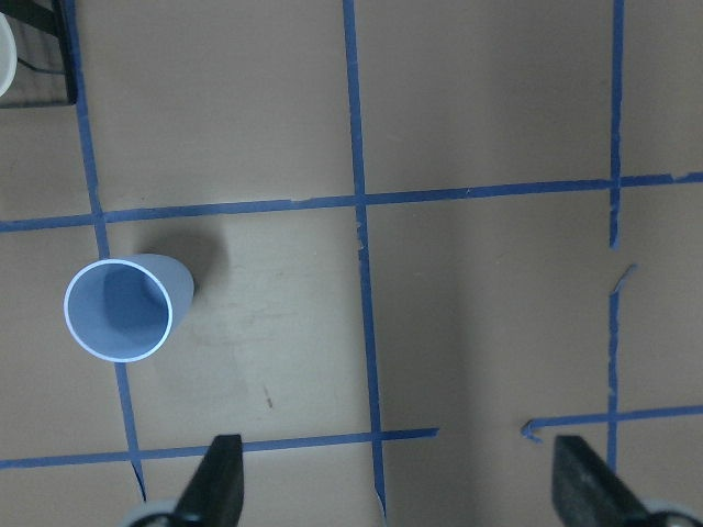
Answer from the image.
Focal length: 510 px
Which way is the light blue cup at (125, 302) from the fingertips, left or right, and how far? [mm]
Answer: Close to 220 mm to the left.
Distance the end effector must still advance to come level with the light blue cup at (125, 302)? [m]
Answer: Roughly 0.297 m.
